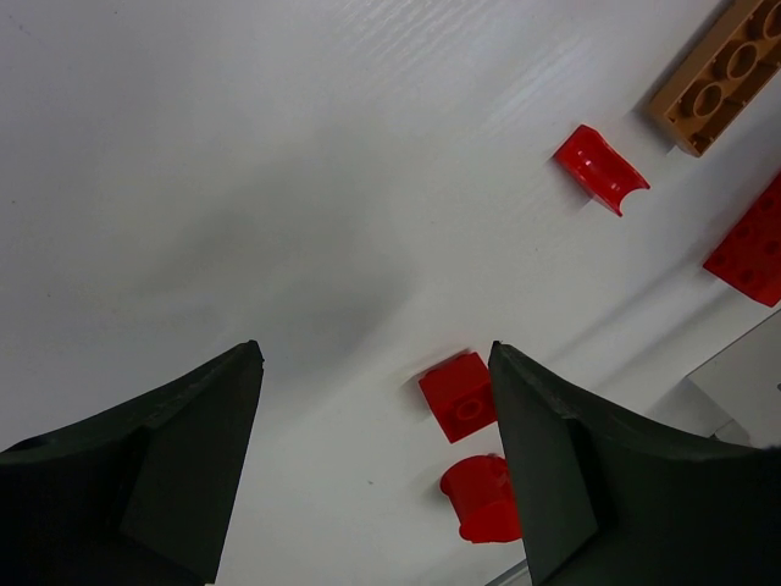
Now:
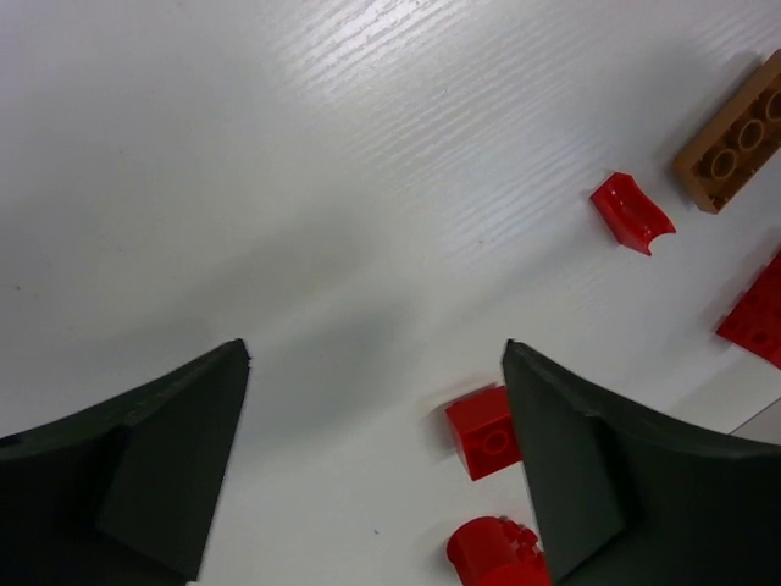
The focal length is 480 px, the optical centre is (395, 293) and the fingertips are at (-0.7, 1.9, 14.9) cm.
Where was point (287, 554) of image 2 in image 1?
[291, 509]
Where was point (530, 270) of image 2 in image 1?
[493, 239]
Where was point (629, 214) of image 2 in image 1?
[596, 172]
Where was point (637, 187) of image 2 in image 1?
[604, 142]
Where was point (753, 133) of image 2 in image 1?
[745, 59]
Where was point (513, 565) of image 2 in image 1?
[498, 502]
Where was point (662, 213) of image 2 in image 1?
[632, 168]
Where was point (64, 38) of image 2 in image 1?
out of view
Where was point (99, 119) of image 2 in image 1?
out of view
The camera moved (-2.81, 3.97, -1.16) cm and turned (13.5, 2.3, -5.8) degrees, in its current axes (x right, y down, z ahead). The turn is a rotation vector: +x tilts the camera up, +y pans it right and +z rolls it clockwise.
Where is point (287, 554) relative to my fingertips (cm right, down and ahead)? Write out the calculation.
Match in image 1: (291, 509)
Lens distortion: small
Without the rotation = (291, 509) rotated by (-13.5, -2.3, 5.8) degrees = (222, 652)
Shift in y = 652 − 554 = 98 px
Pixels from centre = 652 − 293 = 359 px
Depth = (focal length × move down − pixels from centre × move ahead) / shift = (480 × 3.97 − 359 × (-1.16)) / 98 = (1905.6 − (-416.44)) / 98 = 2322.04 / 98 = 23.7 cm
Right of the camera ≈ -5.4 cm
Down from the camera ≈ 13.0 cm
Offset = (right, down, depth) − fingertips = (-5.4, 13.0, 23.7) − (-0.7, 1.9, 14.9) = (-4.7, 11.1, 8.8) cm
If I closed now, would that point be between the fingertips? no
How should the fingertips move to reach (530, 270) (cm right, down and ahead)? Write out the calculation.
Match in image 1: (493, 239)
Lens distortion: small
Without the rotation = (493, 239) rotated by (-13.5, -2.3, 5.8) degrees = (473, 362)
Shift in y = 362 − 270 = 92 px
Pixels from centre = 362 − 293 = 69 px
Depth = (focal length × move down − pixels from centre × move ahead) / shift = (480 × 3.97 − 69 × (-1.16)) / 92 = (1905.6 − (-80.04)) / 92 = 1985.64 / 92 = 21.6 cm
Right of the camera = (x − centre x) × depth / focal length = (530 − 395) × 21.6 / 480 = 6.1 cm
Down from the camera = (y − centre y) × depth / focal length = (270 − 293) × 21.6 / 480 = -1.0 cm
Offset = (right, down, depth) − fingertips = (6.1, -1.0, 21.6) − (-0.7, 1.9, 14.9) = (6.8, -2.9, 6.7) cm
If I closed now, would that point be between the fingertips? no
